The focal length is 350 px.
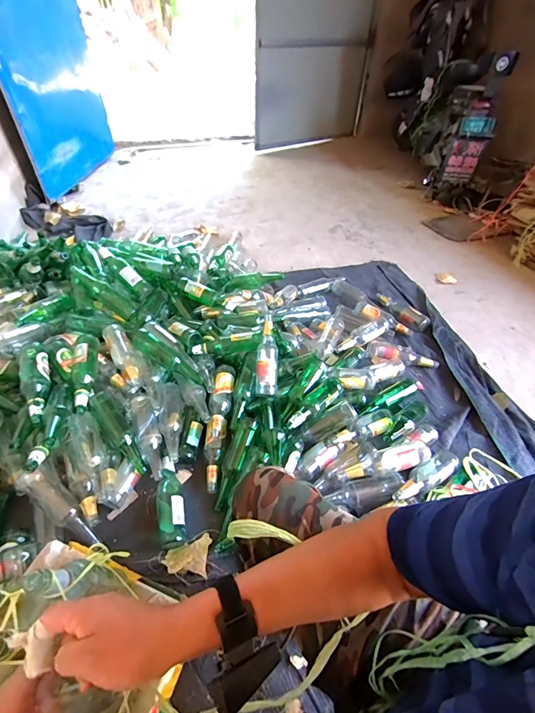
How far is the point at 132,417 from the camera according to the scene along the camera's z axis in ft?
3.364

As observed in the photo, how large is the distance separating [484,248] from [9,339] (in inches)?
97.52

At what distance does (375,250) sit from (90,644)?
211.8 cm

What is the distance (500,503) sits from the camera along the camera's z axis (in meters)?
0.253

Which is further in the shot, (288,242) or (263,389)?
(288,242)

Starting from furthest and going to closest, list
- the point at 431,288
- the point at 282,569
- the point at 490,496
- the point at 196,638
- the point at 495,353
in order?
the point at 431,288 > the point at 495,353 > the point at 282,569 > the point at 196,638 > the point at 490,496

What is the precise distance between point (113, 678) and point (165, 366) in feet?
2.874

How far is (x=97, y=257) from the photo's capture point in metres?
1.358

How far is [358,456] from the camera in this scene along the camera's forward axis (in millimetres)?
1065

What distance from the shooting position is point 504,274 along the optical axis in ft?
6.385

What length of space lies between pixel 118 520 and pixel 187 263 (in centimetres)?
99.3

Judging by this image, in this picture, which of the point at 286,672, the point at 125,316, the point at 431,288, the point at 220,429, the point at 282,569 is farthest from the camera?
the point at 431,288

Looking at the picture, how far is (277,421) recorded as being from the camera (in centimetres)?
101.1

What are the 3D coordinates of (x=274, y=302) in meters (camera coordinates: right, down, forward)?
(0.029, -0.220, 1.416)

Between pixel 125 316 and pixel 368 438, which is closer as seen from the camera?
pixel 368 438

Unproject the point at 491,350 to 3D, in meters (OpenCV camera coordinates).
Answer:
(0.934, -0.025, 1.439)

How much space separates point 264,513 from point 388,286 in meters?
1.565

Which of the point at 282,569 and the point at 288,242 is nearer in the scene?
the point at 282,569

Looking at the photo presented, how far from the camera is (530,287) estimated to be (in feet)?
6.182

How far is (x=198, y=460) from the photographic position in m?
1.042

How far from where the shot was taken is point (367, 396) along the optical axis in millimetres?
1196

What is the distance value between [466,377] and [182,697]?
1246mm

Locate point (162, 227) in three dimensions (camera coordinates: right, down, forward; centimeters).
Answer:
(-65.0, -79.5, 213.0)
